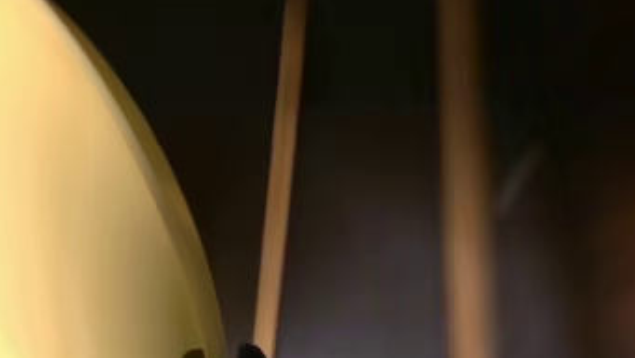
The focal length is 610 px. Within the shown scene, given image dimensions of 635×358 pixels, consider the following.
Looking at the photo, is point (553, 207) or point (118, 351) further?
point (553, 207)

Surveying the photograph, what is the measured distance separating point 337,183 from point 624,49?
0.298 ft

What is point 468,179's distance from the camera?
195 millimetres

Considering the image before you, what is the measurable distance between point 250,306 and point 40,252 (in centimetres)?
9.0

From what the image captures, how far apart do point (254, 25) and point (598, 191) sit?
0.117 metres

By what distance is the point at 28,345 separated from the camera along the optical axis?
123 millimetres

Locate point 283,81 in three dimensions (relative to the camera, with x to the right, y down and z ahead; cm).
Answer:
(-1.2, -3.3, 20.4)

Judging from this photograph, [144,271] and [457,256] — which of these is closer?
[144,271]

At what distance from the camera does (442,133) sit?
0.645ft

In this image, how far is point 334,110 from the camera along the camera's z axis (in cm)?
20.1

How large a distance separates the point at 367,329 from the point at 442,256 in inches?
1.26

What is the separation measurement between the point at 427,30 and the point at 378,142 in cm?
3.8

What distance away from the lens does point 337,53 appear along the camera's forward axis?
20.3 centimetres

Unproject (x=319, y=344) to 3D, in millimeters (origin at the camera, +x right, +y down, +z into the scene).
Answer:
(0, 53, 196)

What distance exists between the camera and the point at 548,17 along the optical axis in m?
0.196

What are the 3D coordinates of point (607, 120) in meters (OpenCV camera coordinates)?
(0.083, -0.017, 0.192)

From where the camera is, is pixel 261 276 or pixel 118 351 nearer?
pixel 118 351

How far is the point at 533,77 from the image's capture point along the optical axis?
19.5 cm

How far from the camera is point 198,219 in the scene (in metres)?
0.203

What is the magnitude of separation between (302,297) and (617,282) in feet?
0.295

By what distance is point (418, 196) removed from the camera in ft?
0.643
